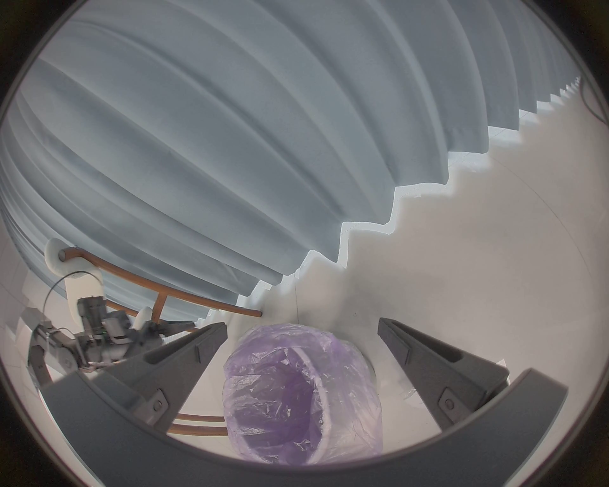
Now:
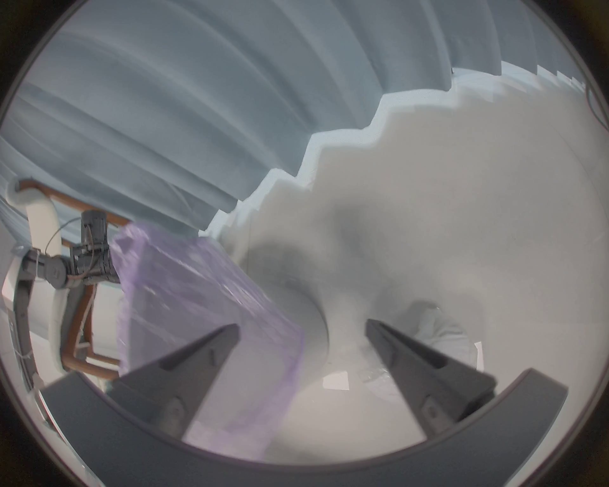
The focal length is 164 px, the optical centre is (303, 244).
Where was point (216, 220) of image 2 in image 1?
[258, 288]
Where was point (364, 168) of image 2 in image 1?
[387, 255]
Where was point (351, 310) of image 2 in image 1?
[389, 357]
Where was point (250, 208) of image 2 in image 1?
[294, 281]
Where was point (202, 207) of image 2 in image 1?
[247, 278]
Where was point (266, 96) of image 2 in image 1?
[310, 202]
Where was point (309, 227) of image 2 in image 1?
[350, 301]
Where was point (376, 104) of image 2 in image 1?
[391, 197]
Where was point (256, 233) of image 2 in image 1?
[302, 302]
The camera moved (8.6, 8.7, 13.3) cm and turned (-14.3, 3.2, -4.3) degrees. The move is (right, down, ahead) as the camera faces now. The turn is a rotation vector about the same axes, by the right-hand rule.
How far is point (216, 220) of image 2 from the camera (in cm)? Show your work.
Same point in image 1: (258, 288)
Lens distortion: too large to triangulate
Estimated depth ≈ 60.3 cm
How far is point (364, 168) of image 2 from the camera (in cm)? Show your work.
Same point in image 1: (387, 255)
Lens distortion: too large to triangulate
Estimated depth ≈ 29.0 cm
